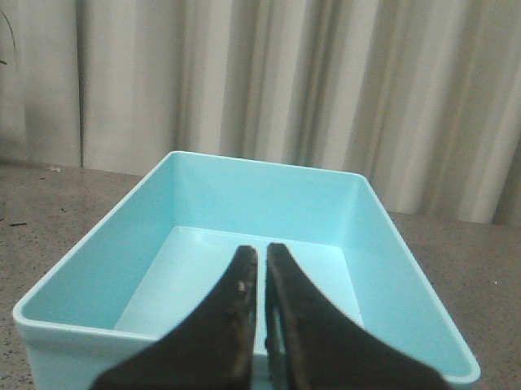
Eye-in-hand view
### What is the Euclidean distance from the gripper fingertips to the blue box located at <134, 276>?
~301 millimetres

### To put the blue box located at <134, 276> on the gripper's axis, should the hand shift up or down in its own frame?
down

